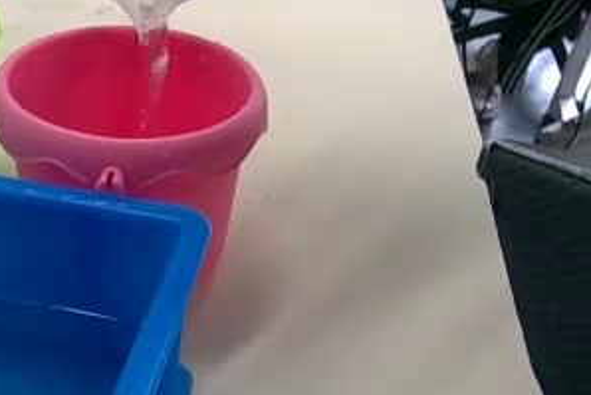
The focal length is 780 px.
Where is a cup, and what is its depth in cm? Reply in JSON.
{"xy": [98, 96], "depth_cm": 35.2}
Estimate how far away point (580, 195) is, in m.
0.078
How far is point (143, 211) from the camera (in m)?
0.259
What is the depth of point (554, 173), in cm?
8.3
